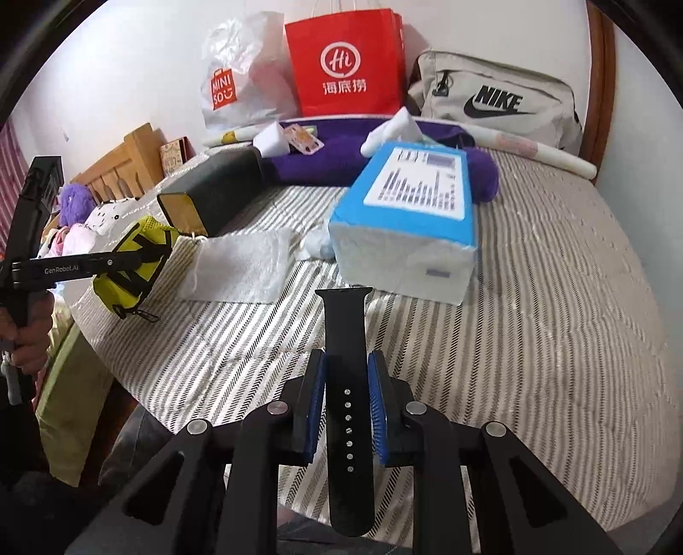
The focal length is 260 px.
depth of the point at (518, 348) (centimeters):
14.7
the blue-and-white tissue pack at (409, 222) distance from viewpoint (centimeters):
14.3
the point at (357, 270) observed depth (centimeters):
17.6
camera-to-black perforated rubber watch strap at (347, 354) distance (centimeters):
12.8
